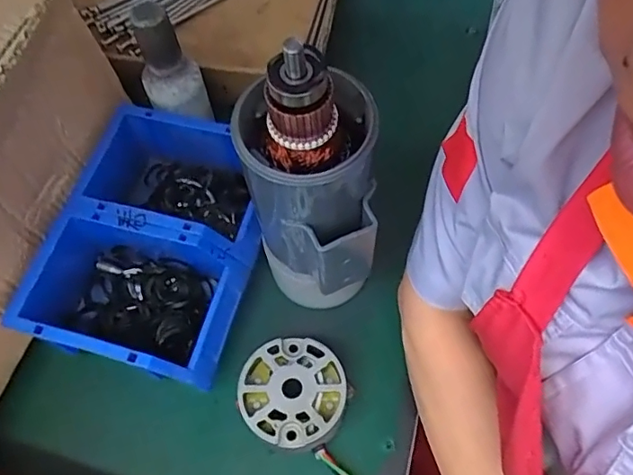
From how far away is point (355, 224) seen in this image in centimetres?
34.9

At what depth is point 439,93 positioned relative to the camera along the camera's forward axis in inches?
23.92

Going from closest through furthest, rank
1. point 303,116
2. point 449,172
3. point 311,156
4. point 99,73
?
point 303,116, point 311,156, point 449,172, point 99,73

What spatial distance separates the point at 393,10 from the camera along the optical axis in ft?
2.075

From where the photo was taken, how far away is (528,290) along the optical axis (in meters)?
0.265

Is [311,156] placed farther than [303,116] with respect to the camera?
Yes

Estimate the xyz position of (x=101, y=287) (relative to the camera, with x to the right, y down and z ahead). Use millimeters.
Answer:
(-187, 43, 471)

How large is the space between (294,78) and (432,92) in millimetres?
383

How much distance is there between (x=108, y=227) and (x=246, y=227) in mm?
111

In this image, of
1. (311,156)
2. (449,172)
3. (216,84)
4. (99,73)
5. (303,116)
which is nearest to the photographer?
(303,116)

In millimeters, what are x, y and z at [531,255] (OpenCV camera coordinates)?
(104, 8, 257)

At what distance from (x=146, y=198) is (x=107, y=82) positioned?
0.357ft

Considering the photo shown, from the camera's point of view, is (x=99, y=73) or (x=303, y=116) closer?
(x=303, y=116)

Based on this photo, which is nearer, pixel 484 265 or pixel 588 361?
pixel 588 361

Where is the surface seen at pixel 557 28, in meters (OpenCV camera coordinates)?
(0.102, -0.088, 0.226)

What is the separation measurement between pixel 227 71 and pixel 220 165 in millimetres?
101

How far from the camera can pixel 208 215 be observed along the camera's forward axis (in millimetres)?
494

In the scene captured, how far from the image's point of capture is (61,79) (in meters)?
0.430

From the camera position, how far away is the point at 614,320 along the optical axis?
0.811 feet

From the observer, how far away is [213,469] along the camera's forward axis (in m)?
0.415

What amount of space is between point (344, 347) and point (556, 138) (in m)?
0.272

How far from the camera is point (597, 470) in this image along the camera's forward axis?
254mm

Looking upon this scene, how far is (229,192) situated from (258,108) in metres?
0.213
